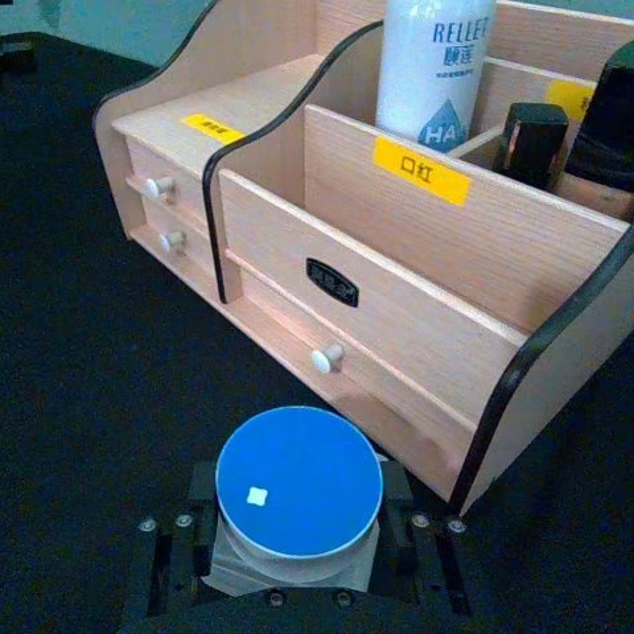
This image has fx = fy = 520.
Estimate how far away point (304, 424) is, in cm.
15.5
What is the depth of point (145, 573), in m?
0.12
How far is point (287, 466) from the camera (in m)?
0.15
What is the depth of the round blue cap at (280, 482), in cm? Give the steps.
True size ≈ 4.6 cm
Edge pixels: (217, 482), (382, 482)
Apparent size = 382 − 217 = 165 px
Distance from the camera = focal length × true size ÷ apparent size = 520 × 4.6 ÷ 165 = 14.5 cm
